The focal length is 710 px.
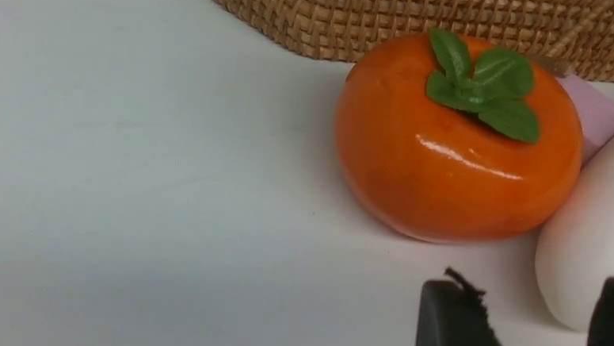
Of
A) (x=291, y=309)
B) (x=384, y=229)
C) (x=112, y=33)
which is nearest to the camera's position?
(x=291, y=309)

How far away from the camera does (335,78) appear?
32.3 centimetres

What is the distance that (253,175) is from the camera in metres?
0.269

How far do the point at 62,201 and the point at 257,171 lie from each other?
0.073 meters

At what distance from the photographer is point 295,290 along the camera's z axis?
23.9 cm

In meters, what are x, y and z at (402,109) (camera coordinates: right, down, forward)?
(0.029, -0.020, 0.224)

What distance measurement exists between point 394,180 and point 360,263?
39 millimetres

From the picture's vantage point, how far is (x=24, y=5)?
11.84 inches

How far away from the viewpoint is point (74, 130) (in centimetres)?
26.0

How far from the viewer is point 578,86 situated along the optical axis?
1.016 ft

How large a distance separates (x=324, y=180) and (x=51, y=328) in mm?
116

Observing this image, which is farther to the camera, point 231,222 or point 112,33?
point 112,33

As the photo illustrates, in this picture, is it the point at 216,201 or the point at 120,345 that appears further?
the point at 216,201

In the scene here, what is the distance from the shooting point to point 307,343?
0.744 feet

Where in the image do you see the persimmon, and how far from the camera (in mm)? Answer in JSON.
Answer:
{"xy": [456, 156], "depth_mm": 221}

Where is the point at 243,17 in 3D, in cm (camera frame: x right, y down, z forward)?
(-3.0, -7.2, 33.0)

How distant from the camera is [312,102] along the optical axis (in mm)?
308

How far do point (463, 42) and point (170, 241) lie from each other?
4.62 inches
